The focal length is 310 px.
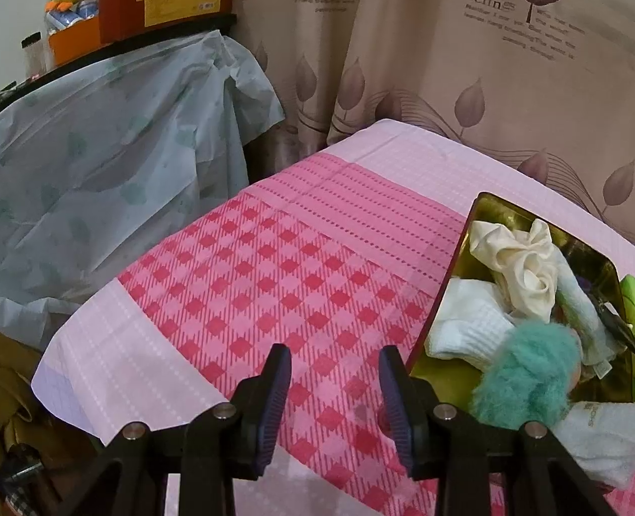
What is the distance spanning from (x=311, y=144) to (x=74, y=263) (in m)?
0.581

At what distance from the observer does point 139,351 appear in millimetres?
191

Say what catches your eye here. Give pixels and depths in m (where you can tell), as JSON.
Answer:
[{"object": "sheet-covered shelf", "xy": [88, 164], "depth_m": 0.479}, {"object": "teal fluffy ball", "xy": [525, 375], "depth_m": 0.124}, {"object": "cream scrunchie", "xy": [520, 260], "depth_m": 0.172}, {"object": "curtain", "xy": [490, 48], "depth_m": 0.338}, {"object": "gold tin", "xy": [455, 270]}, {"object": "white sock", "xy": [470, 325], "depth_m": 0.175}]

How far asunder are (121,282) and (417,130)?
1.606ft

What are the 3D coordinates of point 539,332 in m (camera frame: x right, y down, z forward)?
(0.118, 0.039, 0.129)

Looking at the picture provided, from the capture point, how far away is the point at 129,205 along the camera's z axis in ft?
1.924

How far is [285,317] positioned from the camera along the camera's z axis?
220mm

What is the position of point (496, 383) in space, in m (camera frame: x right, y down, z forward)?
(0.093, 0.065, 0.132)

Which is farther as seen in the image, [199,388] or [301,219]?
[301,219]

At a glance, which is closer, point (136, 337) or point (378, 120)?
point (136, 337)

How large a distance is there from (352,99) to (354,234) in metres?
0.303

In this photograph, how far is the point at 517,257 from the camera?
174 mm

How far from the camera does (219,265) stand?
25.1cm

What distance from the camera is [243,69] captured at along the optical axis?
0.644m

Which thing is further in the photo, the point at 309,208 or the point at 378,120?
the point at 378,120

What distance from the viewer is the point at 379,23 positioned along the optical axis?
37.6 cm

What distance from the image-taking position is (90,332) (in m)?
0.197

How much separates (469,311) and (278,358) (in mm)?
136
